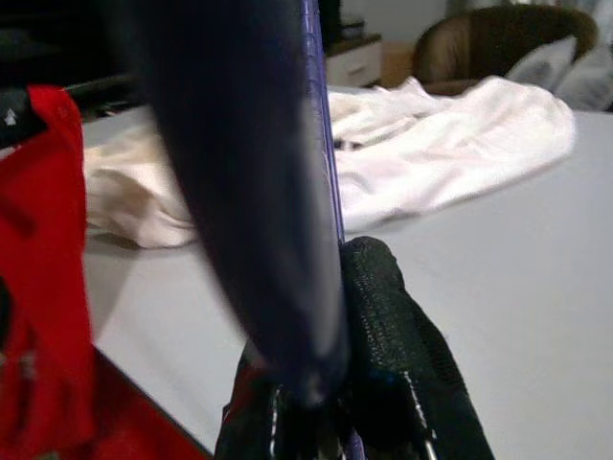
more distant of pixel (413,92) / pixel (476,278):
Pixel (413,92).
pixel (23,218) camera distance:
25.9 cm.
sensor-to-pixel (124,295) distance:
31.7 cm.
